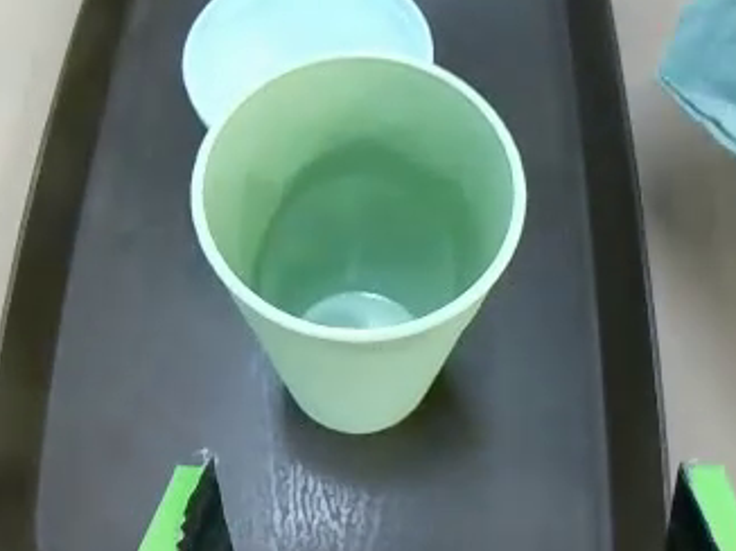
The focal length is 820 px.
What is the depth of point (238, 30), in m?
0.365
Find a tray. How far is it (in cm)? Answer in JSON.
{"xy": [500, 522], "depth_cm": 33.2}
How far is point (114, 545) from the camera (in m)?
0.311
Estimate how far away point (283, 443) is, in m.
0.336
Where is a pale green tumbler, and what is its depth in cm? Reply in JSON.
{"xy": [360, 190], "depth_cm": 28.8}
